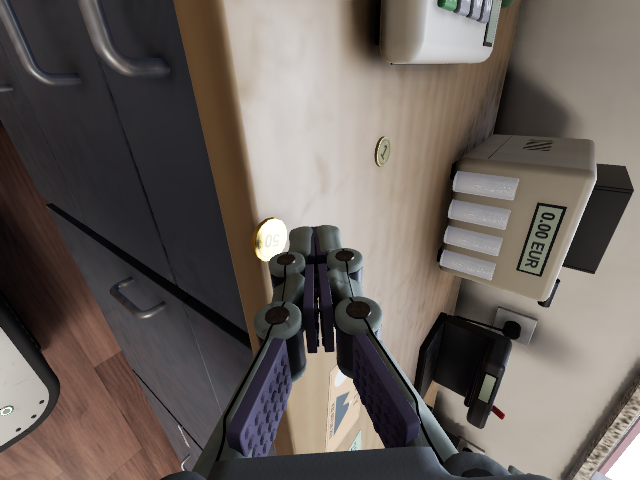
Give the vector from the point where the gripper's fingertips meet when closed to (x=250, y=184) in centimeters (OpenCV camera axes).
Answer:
(-3.1, -3.7, 0.2)

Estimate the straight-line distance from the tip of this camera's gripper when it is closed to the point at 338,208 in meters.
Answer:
0.08

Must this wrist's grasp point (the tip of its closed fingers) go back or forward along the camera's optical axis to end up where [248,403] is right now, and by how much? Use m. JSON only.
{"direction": "back", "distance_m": 0.071}

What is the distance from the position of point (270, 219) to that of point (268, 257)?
2.1cm

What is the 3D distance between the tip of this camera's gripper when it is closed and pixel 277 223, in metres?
0.03

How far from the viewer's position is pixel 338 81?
172 mm

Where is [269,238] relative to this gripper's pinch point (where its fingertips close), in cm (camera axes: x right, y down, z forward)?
(-2.5, -1.1, 1.7)

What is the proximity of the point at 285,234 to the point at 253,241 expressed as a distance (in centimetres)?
2.2

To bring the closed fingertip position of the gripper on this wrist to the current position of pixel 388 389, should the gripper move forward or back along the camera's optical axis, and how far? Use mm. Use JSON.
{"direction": "back", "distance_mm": 70}

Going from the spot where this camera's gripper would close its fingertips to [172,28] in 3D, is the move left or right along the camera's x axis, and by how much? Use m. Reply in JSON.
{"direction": "left", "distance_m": 0.079}

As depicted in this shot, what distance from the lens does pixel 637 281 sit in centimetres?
53.6

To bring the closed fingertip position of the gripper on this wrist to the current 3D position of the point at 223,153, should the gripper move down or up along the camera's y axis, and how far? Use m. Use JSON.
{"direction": "up", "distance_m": 0.051}

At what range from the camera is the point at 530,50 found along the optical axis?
49.9 centimetres

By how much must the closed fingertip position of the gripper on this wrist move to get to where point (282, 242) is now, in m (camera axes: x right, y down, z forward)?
(-0.019, -0.009, 0.026)

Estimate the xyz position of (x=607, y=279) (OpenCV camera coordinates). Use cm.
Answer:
(54.3, 7.5, 56.2)

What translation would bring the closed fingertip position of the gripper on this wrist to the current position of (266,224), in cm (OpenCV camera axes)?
(-2.6, -1.8, 1.3)

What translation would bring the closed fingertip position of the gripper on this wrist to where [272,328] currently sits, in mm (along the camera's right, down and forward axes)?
(-12, 16, -52)

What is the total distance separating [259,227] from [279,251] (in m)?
0.02

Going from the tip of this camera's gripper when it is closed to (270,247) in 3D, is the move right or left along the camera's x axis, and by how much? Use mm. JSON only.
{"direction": "left", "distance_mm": 25}

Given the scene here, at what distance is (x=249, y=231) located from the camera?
154mm
